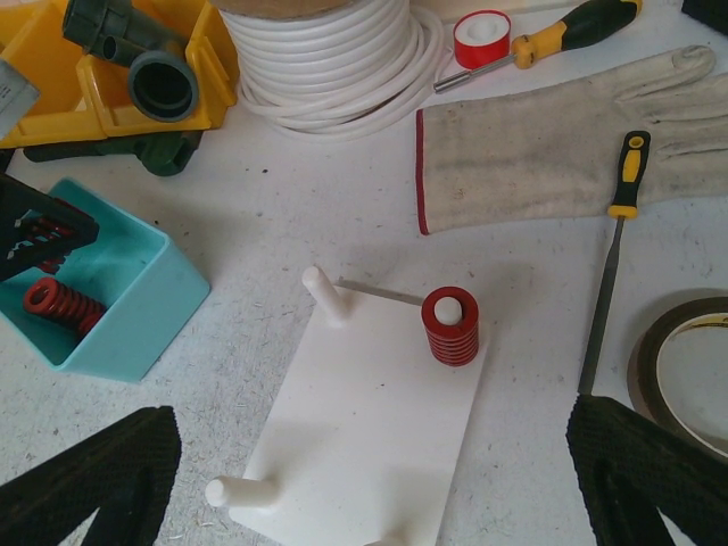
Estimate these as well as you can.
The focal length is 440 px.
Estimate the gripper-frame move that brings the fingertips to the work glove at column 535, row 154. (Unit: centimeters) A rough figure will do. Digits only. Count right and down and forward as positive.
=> (12, 0, 26)
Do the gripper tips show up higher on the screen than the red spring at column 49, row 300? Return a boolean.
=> false
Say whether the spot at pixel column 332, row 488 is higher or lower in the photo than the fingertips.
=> lower
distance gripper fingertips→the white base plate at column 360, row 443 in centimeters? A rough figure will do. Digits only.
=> 18
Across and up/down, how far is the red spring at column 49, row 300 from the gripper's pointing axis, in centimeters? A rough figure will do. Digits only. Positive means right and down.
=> (-23, 9)
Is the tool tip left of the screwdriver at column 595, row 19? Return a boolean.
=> true
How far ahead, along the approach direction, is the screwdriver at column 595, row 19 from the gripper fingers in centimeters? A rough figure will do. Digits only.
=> 35
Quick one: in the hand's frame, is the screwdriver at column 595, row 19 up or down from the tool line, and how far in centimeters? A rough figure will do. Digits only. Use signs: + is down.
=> -10
